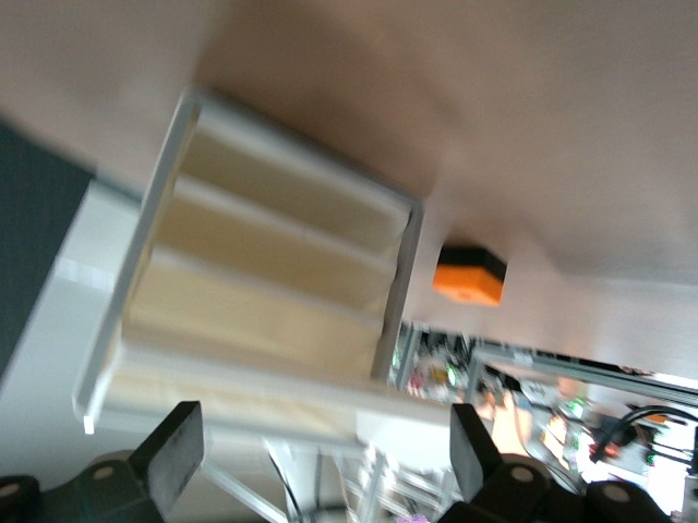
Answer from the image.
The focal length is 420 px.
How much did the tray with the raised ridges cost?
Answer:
Can't tell from the photo.
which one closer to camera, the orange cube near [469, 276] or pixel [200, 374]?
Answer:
Pixel [200, 374].
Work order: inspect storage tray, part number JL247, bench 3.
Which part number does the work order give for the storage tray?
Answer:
The work order gives the part number as JL247.
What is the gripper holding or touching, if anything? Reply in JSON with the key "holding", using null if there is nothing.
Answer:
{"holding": null}
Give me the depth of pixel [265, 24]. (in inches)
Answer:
11.2 inches.
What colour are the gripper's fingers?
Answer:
Black.
